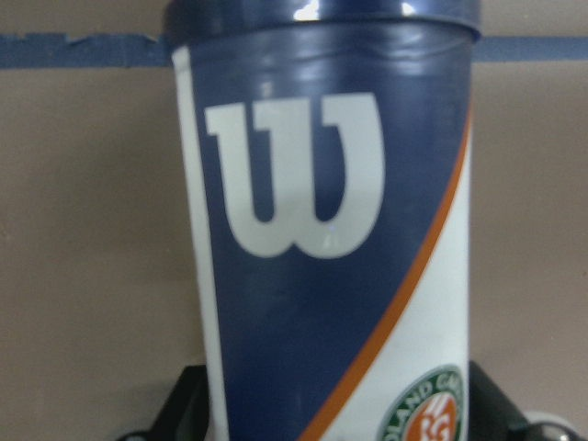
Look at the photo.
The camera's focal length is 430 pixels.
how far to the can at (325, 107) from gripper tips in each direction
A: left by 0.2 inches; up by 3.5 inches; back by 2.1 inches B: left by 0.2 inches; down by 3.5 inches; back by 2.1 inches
A: left by 0.2 inches; up by 3.5 inches; back by 2.1 inches
